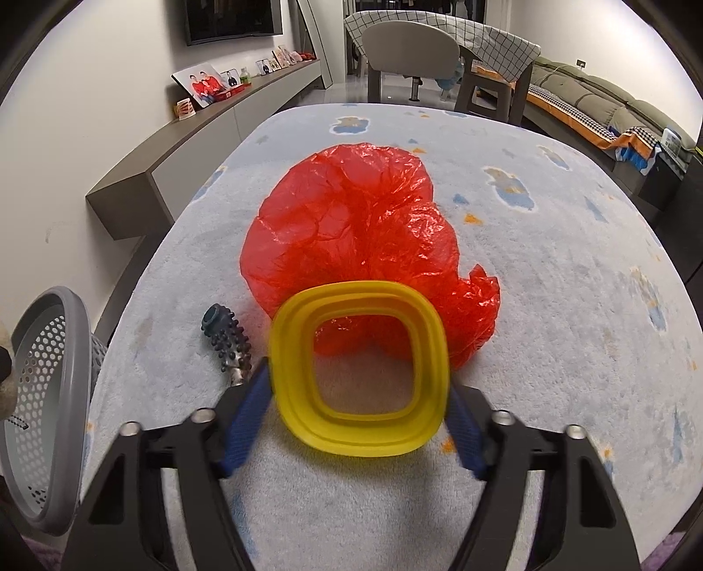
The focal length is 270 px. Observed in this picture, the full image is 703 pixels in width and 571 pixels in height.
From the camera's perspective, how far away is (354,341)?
13.4 centimetres

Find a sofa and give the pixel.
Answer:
[615, 106]

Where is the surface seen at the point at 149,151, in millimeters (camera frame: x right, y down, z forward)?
(-608, -444, 542)

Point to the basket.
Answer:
(48, 395)

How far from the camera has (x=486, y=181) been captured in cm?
24.7

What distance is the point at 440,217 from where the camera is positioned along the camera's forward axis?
0.108m

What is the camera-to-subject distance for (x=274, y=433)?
4.62 inches

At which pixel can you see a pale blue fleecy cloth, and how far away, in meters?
[549, 264], 0.179 meters

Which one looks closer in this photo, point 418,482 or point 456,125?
point 418,482

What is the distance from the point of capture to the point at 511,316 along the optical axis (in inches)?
6.01

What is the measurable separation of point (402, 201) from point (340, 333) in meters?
0.070

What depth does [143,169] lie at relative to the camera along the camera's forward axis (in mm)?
459

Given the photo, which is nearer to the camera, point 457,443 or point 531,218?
point 457,443

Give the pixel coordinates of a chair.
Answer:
(409, 48)

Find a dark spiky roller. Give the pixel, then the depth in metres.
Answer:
(229, 343), 0.132 metres

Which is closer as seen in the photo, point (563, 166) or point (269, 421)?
point (269, 421)

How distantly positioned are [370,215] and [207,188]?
0.229 metres

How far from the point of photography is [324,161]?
0.117 m

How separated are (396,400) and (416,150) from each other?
0.283 m

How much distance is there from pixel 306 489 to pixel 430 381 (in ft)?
0.253

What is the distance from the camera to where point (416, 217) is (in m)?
0.106

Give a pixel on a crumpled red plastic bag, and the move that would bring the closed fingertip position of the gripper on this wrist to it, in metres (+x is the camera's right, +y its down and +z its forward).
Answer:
(356,237), offset (0.000, -0.064, -0.010)

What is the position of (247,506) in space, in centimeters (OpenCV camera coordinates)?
(-5.1, 9.9, 9.4)
